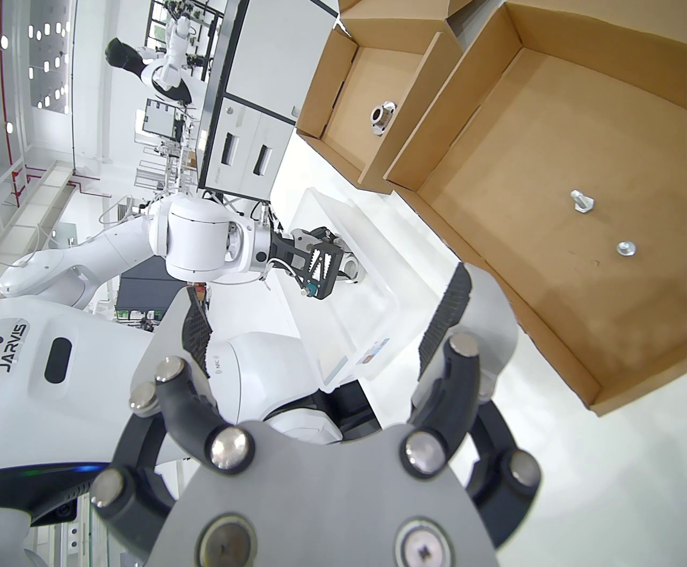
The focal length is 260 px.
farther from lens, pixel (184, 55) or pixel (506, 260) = pixel (184, 55)
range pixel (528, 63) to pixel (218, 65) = 95 cm
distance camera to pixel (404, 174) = 35 cm
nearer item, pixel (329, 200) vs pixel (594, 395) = pixel (594, 395)
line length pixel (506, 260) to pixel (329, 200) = 29 cm
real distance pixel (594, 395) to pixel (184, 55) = 227 cm
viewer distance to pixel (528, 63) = 26 cm
